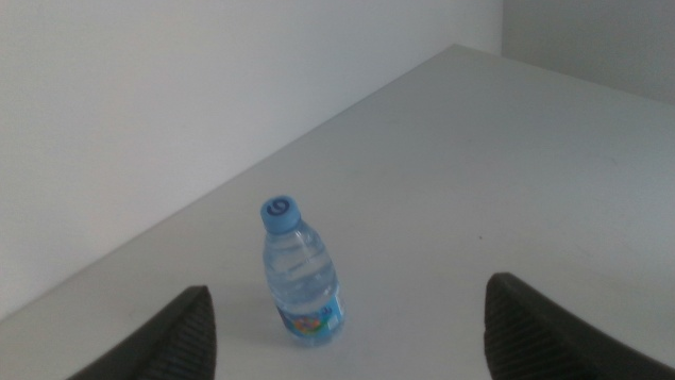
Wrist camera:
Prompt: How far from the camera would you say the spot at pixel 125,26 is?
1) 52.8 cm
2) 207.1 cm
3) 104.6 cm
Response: 1)

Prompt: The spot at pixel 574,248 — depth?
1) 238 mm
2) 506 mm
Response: 2)

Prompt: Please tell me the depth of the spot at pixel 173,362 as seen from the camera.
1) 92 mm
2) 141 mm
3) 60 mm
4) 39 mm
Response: 1)

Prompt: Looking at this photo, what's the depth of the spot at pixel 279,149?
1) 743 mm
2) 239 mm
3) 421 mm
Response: 1)

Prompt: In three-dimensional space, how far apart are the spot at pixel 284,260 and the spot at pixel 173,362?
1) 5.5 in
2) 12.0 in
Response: 2)

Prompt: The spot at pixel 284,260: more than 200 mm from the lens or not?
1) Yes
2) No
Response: 1)

